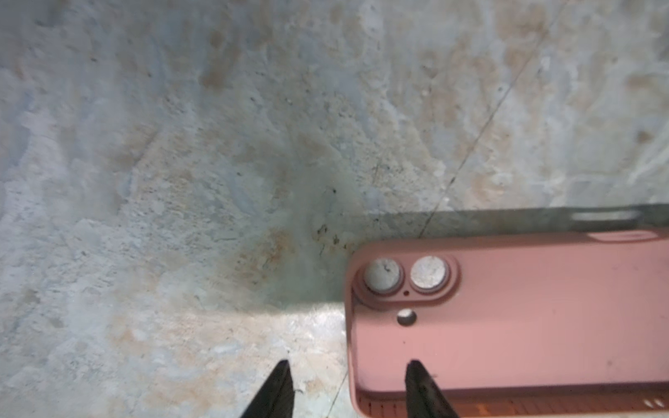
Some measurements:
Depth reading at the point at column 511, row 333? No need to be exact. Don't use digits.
Eleven centimetres
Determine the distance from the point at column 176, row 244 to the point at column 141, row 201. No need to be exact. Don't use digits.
Two centimetres
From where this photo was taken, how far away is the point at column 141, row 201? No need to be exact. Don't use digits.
Eleven centimetres
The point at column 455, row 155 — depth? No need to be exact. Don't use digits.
Ten centimetres
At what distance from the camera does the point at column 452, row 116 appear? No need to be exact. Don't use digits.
Nine centimetres
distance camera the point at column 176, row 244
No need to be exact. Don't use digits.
Eleven centimetres
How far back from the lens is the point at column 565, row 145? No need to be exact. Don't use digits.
Nine centimetres
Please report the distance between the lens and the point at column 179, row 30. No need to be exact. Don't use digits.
Nine centimetres
